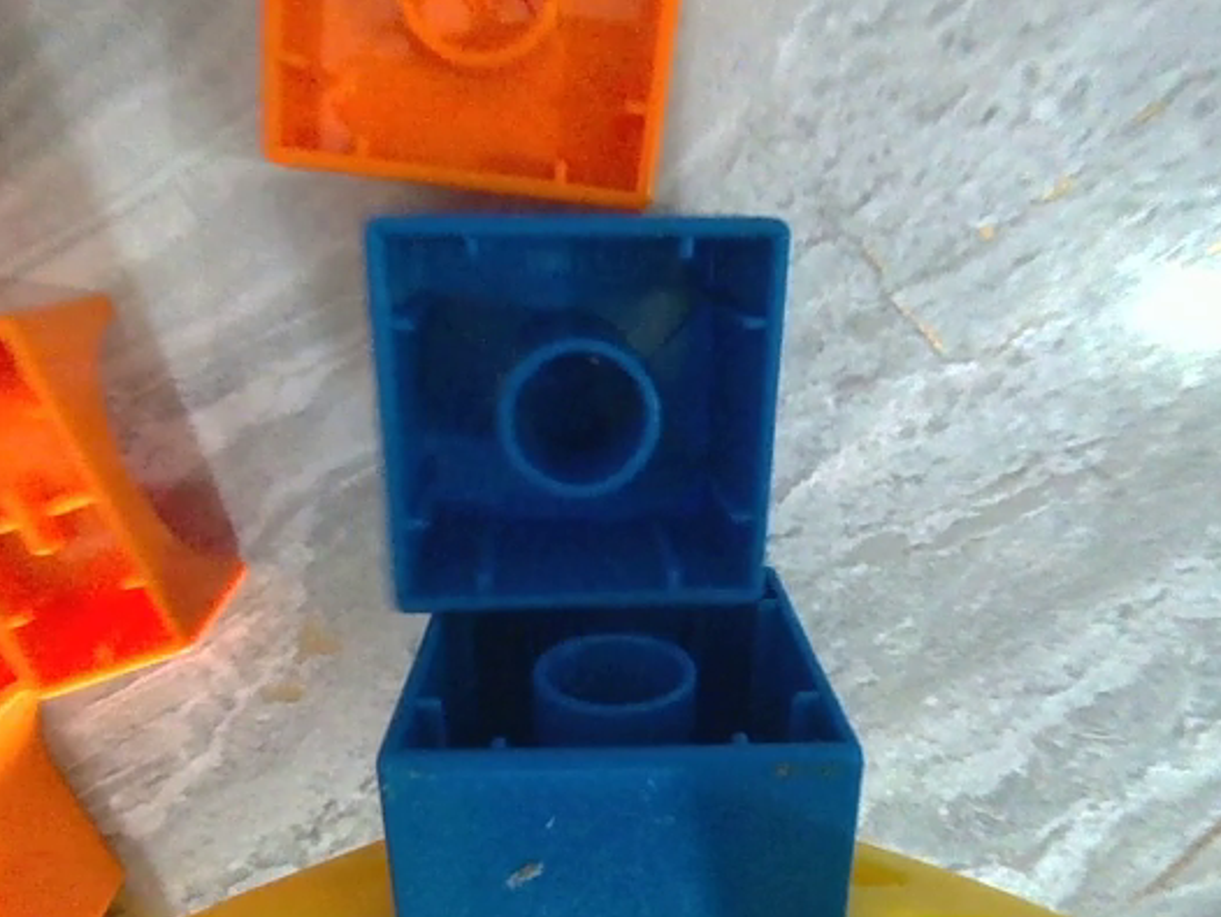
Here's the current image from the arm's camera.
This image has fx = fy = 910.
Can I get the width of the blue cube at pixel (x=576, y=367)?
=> 3.0 cm.
